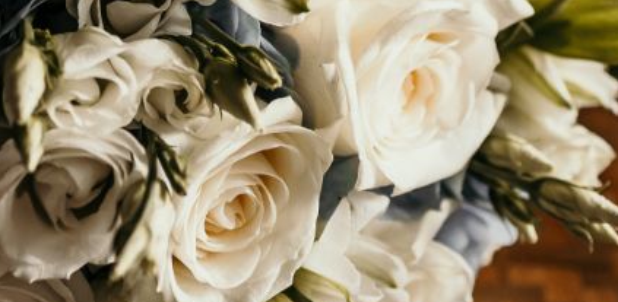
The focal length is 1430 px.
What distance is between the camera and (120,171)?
52 centimetres

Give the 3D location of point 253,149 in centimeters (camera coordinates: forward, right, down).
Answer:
(55, -2, 0)

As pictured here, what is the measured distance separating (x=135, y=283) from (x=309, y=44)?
0.12 meters

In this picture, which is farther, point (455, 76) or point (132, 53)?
point (455, 76)

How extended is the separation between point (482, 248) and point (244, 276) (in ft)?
0.54

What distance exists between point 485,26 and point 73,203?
0.19 metres

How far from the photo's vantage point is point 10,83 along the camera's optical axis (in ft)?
1.59

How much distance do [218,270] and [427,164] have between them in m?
0.10

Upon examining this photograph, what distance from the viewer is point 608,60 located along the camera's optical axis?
671 millimetres

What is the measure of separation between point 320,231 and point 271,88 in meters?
0.09

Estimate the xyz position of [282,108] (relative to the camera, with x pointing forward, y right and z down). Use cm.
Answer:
(55, -1, -2)

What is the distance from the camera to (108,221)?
1.70 ft

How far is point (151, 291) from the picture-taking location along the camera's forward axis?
21.1 inches

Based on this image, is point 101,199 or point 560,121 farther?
point 560,121

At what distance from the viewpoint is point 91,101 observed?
20.2 inches

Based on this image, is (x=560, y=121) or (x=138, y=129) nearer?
(x=138, y=129)

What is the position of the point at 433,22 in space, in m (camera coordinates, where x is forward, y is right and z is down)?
(0.58, 0.05, -0.05)

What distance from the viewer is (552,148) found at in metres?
0.68

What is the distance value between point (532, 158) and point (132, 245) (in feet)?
0.68

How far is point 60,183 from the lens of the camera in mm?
518

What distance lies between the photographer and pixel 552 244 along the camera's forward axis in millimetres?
839
